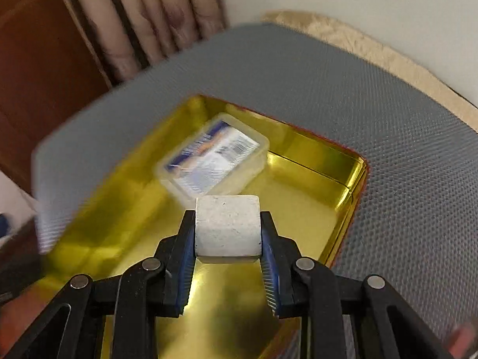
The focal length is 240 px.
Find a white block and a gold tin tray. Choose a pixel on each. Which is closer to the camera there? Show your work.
White block: at (227, 222), depth ≈ 10.9 cm
Gold tin tray: at (214, 351), depth ≈ 14.9 cm
Depths: 10.9 < 14.9
Closer to the camera: white block
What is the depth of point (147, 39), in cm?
61.2
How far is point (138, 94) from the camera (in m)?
0.397
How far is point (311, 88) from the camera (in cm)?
32.3
